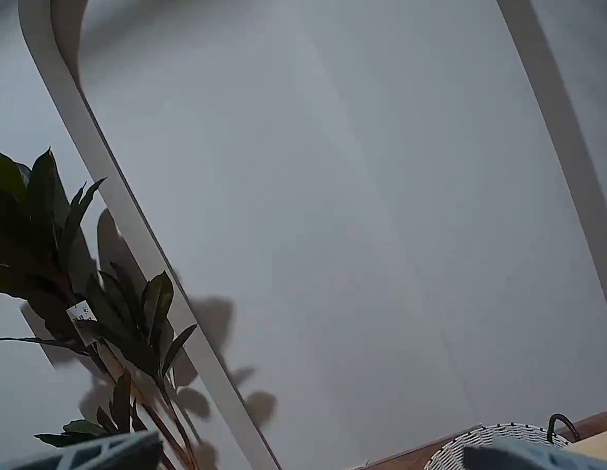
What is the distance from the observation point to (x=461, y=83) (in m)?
1.42

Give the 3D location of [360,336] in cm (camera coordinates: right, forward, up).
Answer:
(20.2, 176.2, -35.6)

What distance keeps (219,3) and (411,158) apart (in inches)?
31.67

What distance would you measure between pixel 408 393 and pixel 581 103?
113.7 cm

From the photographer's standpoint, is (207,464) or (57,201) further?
(207,464)

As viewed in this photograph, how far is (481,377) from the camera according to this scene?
5.083 ft

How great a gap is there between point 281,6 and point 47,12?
80.8cm

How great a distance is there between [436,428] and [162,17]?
5.634ft

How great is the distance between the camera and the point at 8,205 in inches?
53.37

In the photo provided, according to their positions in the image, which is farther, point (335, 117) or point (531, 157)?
point (335, 117)

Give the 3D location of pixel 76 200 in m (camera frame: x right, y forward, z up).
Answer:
(-0.672, 1.497, 0.108)

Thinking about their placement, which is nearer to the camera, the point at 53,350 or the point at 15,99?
the point at 15,99

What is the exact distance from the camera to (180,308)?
177.4 centimetres

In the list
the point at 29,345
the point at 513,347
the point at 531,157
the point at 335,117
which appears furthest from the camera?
the point at 29,345

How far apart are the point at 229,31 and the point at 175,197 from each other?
0.57m

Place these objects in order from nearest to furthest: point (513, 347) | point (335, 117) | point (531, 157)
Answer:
point (531, 157) → point (513, 347) → point (335, 117)

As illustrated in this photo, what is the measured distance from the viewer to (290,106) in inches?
65.97

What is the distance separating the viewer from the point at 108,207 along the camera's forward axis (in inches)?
63.55

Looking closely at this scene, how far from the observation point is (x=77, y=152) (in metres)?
1.59

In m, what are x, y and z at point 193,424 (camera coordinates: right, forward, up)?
(-0.389, 1.701, -0.653)

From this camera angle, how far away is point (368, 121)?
147.3 centimetres

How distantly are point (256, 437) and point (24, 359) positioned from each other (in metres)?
0.99

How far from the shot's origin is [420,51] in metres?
1.42
